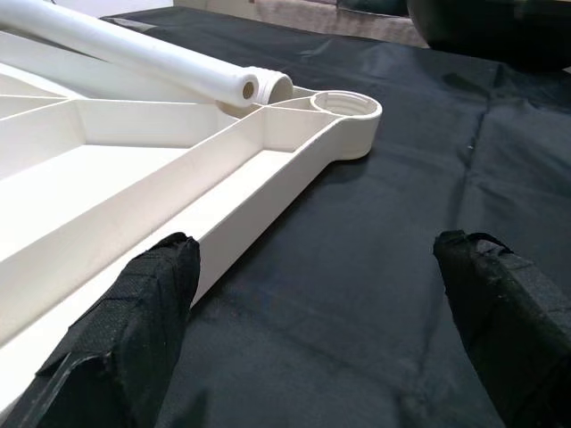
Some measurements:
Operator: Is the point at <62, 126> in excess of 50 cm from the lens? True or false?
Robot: false
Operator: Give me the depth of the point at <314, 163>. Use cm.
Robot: 25.1
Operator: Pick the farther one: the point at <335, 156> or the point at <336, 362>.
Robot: point at <335, 156>
